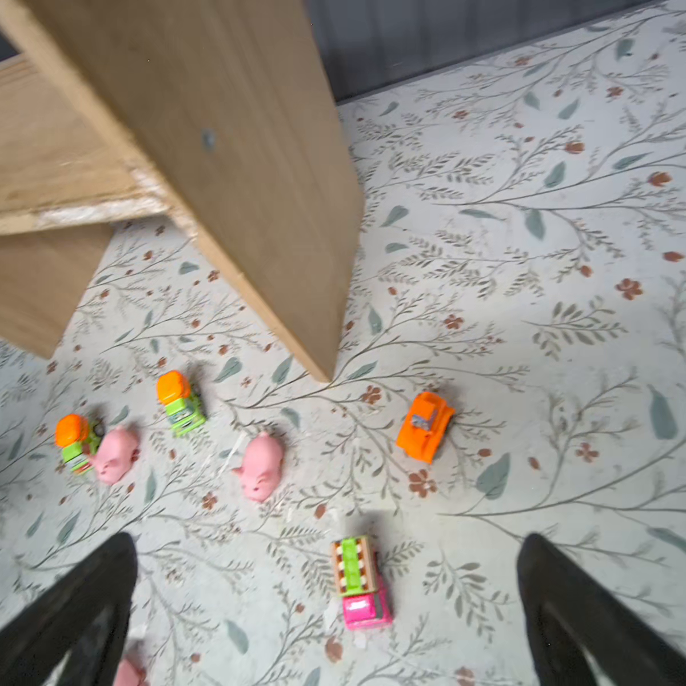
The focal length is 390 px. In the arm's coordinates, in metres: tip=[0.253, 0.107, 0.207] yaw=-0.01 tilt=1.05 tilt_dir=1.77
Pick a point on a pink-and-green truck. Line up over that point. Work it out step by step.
Pink-and-green truck: pixel (359, 585)
Where the gripper would land: (424, 572)
Gap right in the image ≈ -0.036 m
Gap up in the image ≈ -0.007 m
Image right, in the arm's axes = (cos(yaw), sin(yaw)) = (cos(-0.01), sin(-0.01)) = (1.000, -0.010)
Image up, in the arm's axes = (-sin(yaw), cos(yaw)) = (0.010, 1.000)
Move = gap right × image right + gap up × image up = -0.036 × (1.000, -0.010) + (-0.007) × (0.010, 1.000) = (-0.036, -0.007) m
New position = tip + move = (0.253, 0.107) + (-0.036, -0.007) = (0.217, 0.100) m
Length of the move = √((-0.036)² + (-0.007)²) = 0.037 m
Lined up to begin with (within 0.02 m)? 0.037 ≥ 0.02, so no
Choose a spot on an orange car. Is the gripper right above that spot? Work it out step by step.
Orange car: pixel (425, 425)
Where the gripper would land: (424, 572)
Gap right in the image ≈ 0.015 m
Gap up in the image ≈ 0.082 m
Image right, in the arm's axes = (cos(yaw), sin(yaw)) = (cos(-0.01), sin(-0.01)) = (1.000, -0.010)
Image up, in the arm's axes = (-sin(yaw), cos(yaw)) = (0.010, 1.000)
Move = gap right × image right + gap up × image up = 0.015 × (1.000, -0.010) + 0.082 × (0.010, 1.000) = (0.016, 0.082) m
New position = tip + move = (0.253, 0.107) + (0.016, 0.082) = (0.269, 0.189) m
Length of the move = √(0.016² + 0.082²) = 0.084 m
Lined up (within 0.02 m)? 0.084 ≥ 0.02, so no
